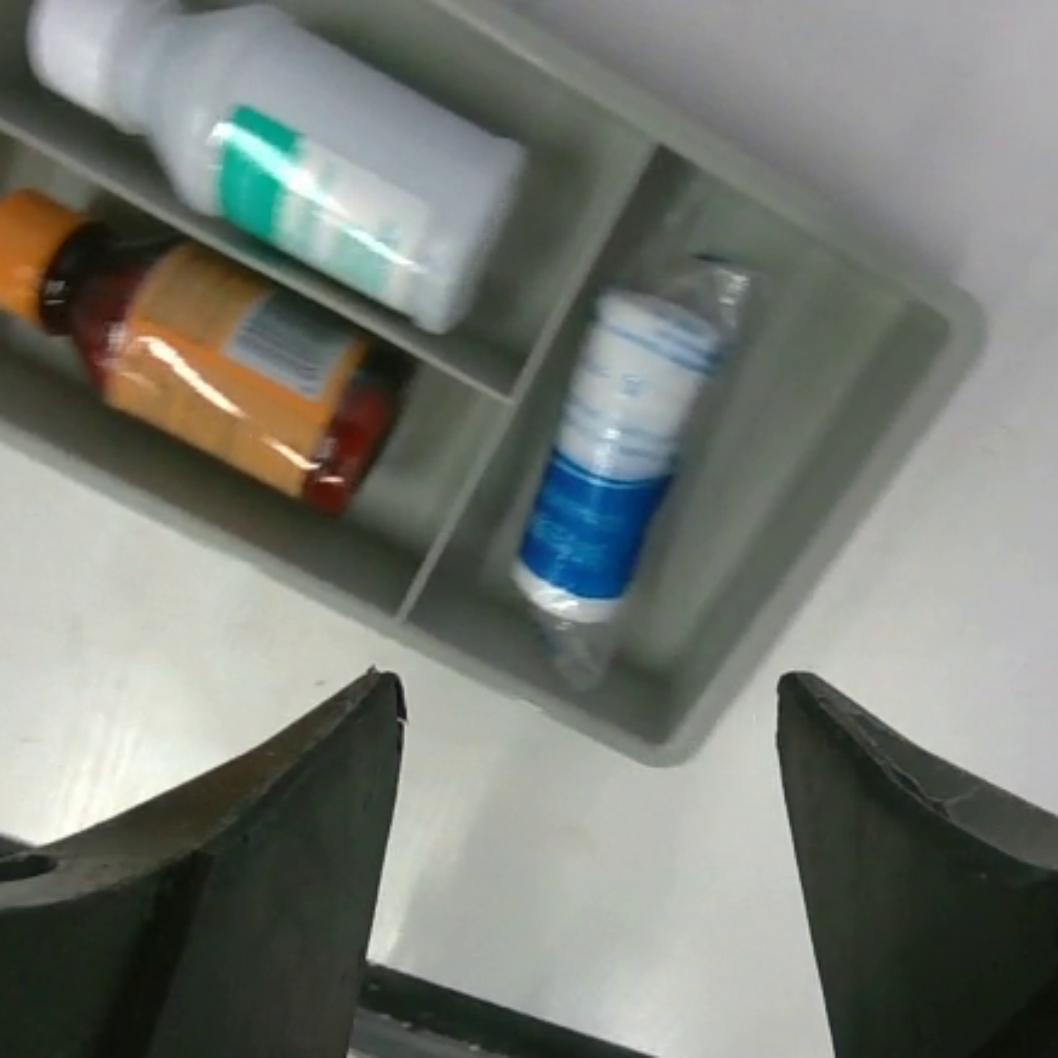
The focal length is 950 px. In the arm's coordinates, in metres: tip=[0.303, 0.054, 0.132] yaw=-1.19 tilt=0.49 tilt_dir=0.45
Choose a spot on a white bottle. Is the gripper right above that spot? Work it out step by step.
White bottle: at (289, 158)
Spot straight below the gripper: (604, 512)
Gap right in the image ≈ -0.064 m
Gap up in the image ≈ 0.079 m
Image right, in the arm's axes = (cos(yaw), sin(yaw)) = (cos(-1.19), sin(-1.19)) = (0.372, -0.928)
Image up, in the arm's axes = (-sin(yaw), cos(yaw)) = (0.928, 0.372)
Move = gap right × image right + gap up × image up = -0.064 × (0.372, -0.928) + 0.079 × (0.928, 0.372) = (0.050, 0.089) m
New position = tip + move = (0.303, 0.054) + (0.050, 0.089) = (0.353, 0.143) m
Distance to move = √(0.050² + 0.089²) = 0.102 m
Lined up (within 0.02 m)? 0.102 ≥ 0.02, so no
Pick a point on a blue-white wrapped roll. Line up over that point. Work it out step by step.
Blue-white wrapped roll: at (613, 463)
Spot straight below the gripper: (604, 512)
Gap right in the image ≈ 0.002 m
Gap up in the image ≈ 0.012 m
Image right, in the arm's axes = (cos(yaw), sin(yaw)) = (cos(-1.19), sin(-1.19)) = (0.372, -0.928)
Image up, in the arm's axes = (-sin(yaw), cos(yaw)) = (0.928, 0.372)
Move = gap right × image right + gap up × image up = 0.002 × (0.372, -0.928) + 0.012 × (0.928, 0.372) = (0.012, 0.003) m
New position = tip + move = (0.303, 0.054) + (0.012, 0.003) = (0.315, 0.057) m
Distance to move = √(0.012² + 0.003²) = 0.012 m
Lined up before the move (within 0.02 m)? 0.012 < 0.02, so yes
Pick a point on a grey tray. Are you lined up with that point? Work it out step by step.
Grey tray: at (783, 463)
Spot straight below the gripper: (604, 512)
Gap right in the image ≈ 0.048 m
Gap up in the image ≈ 0.004 m
Image right, in the arm's axes = (cos(yaw), sin(yaw)) = (cos(-1.19), sin(-1.19)) = (0.372, -0.928)
Image up, in the arm's axes = (-sin(yaw), cos(yaw)) = (0.928, 0.372)
Move = gap right × image right + gap up × image up = 0.048 × (0.372, -0.928) + 0.004 × (0.928, 0.372) = (0.022, -0.043) m
New position = tip + move = (0.303, 0.054) + (0.022, -0.043) = (0.325, 0.011) m
Distance to move = √(0.022² + (-0.043)²) = 0.048 m
Lined up (within 0.02 m)? 0.048 ≥ 0.02, so no
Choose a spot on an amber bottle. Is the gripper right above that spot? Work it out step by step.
Amber bottle: at (192, 352)
Spot straight below the gripper: (604, 512)
Gap right in the image ≈ -0.092 m
Gap up in the image ≈ 0.040 m
Image right, in the arm's axes = (cos(yaw), sin(yaw)) = (cos(-1.19), sin(-1.19)) = (0.372, -0.928)
Image up, in the arm's axes = (-sin(yaw), cos(yaw)) = (0.928, 0.372)
Move = gap right × image right + gap up × image up = -0.092 × (0.372, -0.928) + 0.040 × (0.928, 0.372) = (0.003, 0.100) m
New position = tip + move = (0.303, 0.054) + (0.003, 0.100) = (0.306, 0.154) m
Distance to move = √(0.003² + 0.100²) = 0.100 m
Lined up (within 0.02 m)? 0.100 ≥ 0.02, so no
